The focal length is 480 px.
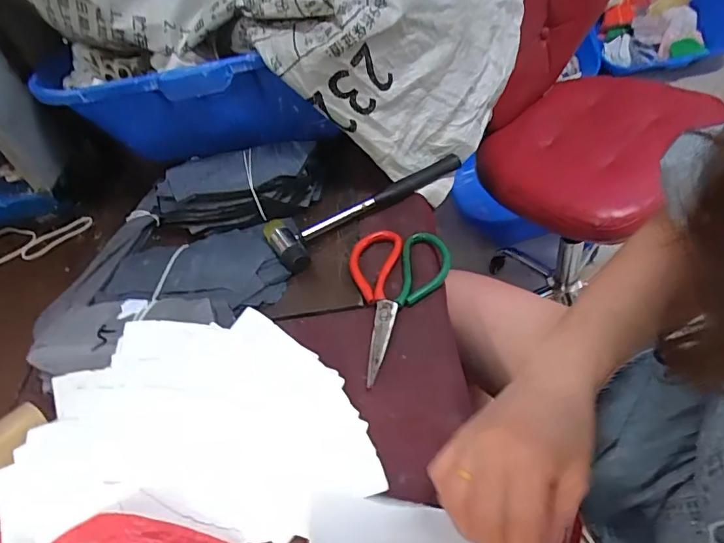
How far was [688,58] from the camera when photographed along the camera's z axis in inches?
69.51

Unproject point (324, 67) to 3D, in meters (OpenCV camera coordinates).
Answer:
(-0.040, -0.214, 0.504)

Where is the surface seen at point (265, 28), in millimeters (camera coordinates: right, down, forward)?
(-107, -271, 534)

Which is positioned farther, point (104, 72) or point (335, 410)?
point (104, 72)

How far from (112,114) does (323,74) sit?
0.298 m

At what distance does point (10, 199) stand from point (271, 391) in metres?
0.495

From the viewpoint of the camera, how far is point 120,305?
0.480 meters

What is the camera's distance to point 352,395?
441mm

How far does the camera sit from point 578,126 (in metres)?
0.884

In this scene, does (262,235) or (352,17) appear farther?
(262,235)

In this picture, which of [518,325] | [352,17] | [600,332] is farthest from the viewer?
[518,325]

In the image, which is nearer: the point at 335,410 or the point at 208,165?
the point at 335,410

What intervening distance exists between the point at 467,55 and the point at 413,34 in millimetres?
114

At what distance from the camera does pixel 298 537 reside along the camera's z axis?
0.373m

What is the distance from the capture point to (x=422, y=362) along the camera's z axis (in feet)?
1.524

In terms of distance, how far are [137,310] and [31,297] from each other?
241mm

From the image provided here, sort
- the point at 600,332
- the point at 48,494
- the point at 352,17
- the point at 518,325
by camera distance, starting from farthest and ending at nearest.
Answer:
1. the point at 518,325
2. the point at 352,17
3. the point at 48,494
4. the point at 600,332

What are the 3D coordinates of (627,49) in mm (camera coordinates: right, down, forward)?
(1048, -879, 1896)

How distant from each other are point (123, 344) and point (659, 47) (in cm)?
223.7

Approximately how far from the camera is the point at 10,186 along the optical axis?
65.4 centimetres

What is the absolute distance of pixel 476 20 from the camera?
63.6 centimetres

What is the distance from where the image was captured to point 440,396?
440 millimetres

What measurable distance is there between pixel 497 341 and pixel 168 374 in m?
0.357
